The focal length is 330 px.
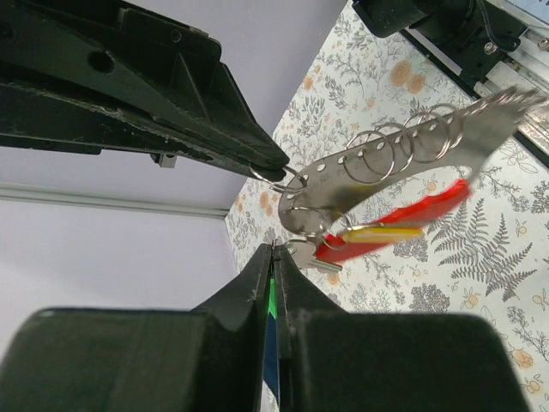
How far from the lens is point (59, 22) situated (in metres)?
0.128

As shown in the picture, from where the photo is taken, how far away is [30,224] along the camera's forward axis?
2.621 ft

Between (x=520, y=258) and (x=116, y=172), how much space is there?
0.873 m

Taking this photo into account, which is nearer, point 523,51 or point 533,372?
point 533,372

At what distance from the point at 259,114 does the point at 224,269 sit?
449 mm

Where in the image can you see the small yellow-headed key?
[382,232]

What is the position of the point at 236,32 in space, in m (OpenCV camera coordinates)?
(-0.084, -0.373, 0.692)

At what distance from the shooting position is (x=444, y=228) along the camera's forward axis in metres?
0.437

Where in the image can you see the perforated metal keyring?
(343, 176)

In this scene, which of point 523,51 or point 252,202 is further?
point 252,202

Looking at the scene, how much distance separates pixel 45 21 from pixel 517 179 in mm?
434

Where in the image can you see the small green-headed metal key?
(271, 300)

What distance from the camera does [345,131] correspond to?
621 mm

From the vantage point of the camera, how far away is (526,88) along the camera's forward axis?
0.369 metres

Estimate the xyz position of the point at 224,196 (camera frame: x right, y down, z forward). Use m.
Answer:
(-0.166, -0.046, 1.062)

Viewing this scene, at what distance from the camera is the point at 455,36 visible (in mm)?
435

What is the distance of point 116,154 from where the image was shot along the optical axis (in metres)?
0.834

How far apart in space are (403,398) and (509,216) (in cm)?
42.5

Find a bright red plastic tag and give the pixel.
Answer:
[403, 210]

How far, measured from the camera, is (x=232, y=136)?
0.131 m

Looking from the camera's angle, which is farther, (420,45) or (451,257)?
(420,45)
